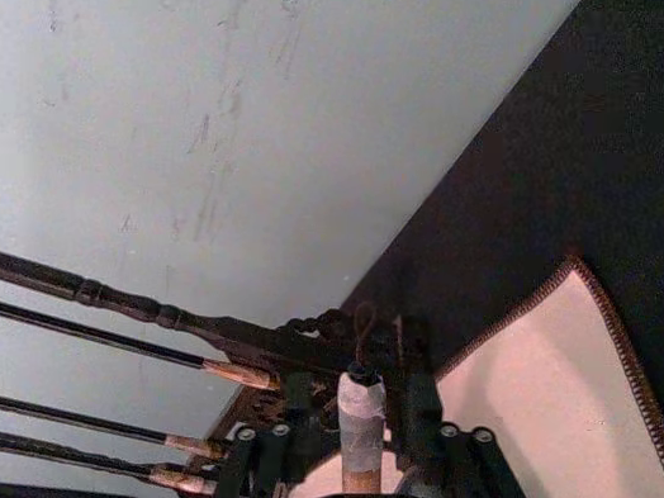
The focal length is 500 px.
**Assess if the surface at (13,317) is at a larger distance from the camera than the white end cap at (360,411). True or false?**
True

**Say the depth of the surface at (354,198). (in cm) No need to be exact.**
42

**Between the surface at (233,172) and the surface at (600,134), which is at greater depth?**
surface at (233,172)

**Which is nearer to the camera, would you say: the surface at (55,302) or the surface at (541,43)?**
surface at (541,43)

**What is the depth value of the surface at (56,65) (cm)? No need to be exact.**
34

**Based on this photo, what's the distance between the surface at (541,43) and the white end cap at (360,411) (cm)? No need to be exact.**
28

